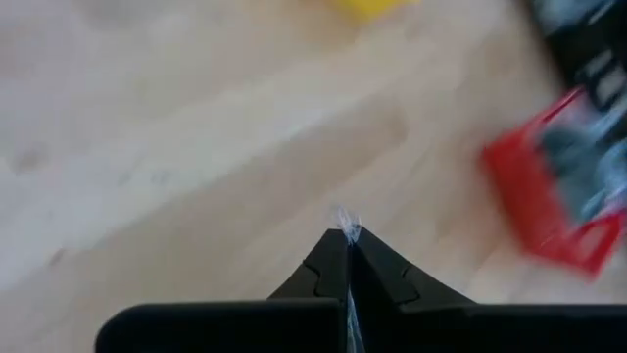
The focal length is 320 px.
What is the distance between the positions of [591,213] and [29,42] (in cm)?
43.5

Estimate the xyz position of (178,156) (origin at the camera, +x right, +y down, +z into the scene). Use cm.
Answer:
(-8.3, -1.4, 19.1)

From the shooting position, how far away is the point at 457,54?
1.066ft

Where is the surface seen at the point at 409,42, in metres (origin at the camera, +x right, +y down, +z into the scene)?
(0.087, -0.129, 0.296)

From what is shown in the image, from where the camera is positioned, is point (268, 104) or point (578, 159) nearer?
point (268, 104)

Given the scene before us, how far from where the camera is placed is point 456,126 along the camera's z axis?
30.6cm

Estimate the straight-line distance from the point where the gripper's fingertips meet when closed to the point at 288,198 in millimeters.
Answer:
112

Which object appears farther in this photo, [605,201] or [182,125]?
[605,201]

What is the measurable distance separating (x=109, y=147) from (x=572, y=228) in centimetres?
36.2

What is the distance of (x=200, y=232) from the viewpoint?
18.9 centimetres

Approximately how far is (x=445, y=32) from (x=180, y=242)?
1.031 feet

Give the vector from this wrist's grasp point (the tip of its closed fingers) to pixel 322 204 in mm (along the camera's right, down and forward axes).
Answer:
(-5, -1, 119)

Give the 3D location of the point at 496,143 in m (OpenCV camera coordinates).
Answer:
(0.171, -0.034, 0.299)

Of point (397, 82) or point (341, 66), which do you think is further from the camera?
point (397, 82)

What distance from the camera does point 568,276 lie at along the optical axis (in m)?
0.35

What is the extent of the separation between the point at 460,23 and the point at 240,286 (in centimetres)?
34.0

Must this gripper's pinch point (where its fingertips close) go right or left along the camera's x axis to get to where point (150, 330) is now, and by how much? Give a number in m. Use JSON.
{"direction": "left", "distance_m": 0.029}

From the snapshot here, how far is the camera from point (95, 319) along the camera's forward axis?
0.526ft

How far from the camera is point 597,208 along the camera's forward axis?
0.950ft

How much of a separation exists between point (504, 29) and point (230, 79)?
1.117 feet

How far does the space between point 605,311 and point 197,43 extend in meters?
0.23

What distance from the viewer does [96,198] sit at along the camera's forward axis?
0.17 meters

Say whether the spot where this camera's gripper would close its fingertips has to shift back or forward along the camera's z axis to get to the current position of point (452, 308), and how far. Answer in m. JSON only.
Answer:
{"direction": "back", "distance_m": 0.070}

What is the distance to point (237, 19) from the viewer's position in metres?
0.22

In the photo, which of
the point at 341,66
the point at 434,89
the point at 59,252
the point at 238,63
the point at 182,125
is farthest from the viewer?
the point at 434,89

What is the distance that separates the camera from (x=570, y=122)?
288mm

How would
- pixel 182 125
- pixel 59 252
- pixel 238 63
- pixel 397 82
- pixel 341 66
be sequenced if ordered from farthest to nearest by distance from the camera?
1. pixel 397 82
2. pixel 341 66
3. pixel 238 63
4. pixel 182 125
5. pixel 59 252
